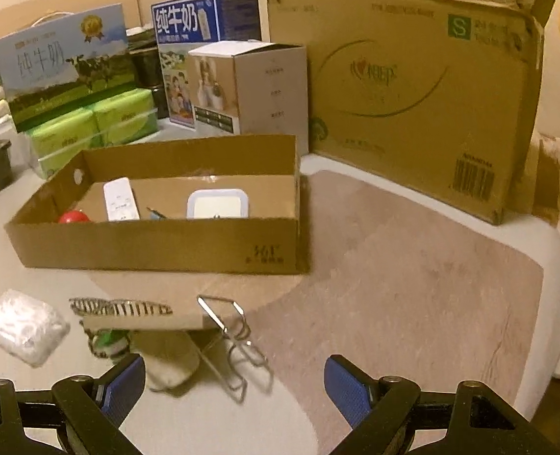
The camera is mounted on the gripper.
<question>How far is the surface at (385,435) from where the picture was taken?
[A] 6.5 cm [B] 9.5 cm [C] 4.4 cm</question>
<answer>A</answer>
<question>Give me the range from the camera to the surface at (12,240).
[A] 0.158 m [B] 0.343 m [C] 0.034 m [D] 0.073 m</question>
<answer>B</answer>
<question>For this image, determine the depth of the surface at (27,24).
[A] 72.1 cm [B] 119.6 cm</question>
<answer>B</answer>
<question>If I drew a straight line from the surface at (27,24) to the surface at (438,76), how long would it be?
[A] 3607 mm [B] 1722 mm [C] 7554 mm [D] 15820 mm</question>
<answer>B</answer>
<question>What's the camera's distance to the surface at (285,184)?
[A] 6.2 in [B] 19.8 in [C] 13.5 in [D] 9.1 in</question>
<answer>B</answer>
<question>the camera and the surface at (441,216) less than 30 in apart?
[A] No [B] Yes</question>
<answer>B</answer>
